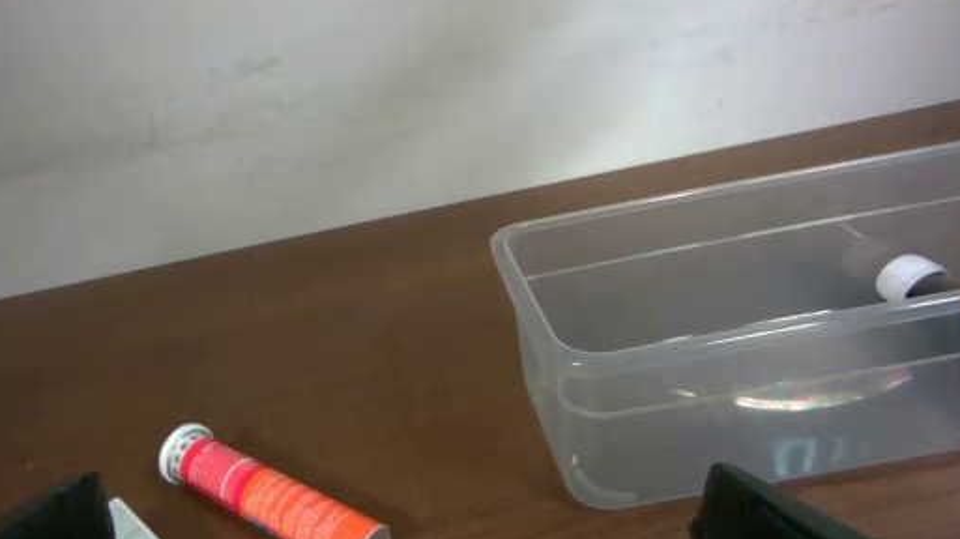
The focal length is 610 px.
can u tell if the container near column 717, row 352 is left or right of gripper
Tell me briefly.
Relative to the end effector, the container near column 717, row 352 falls on the right.
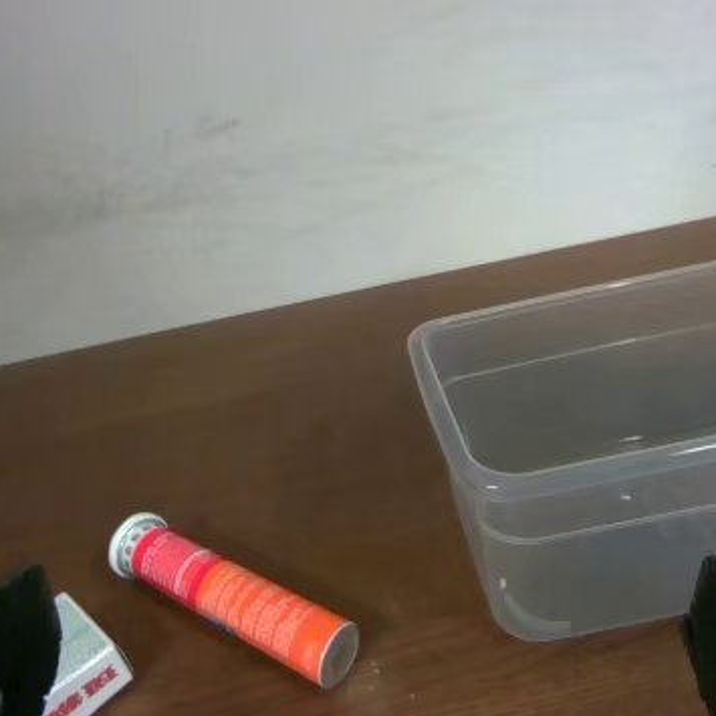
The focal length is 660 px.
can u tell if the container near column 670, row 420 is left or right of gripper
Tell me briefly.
Relative to the end effector, the container near column 670, row 420 falls on the right.
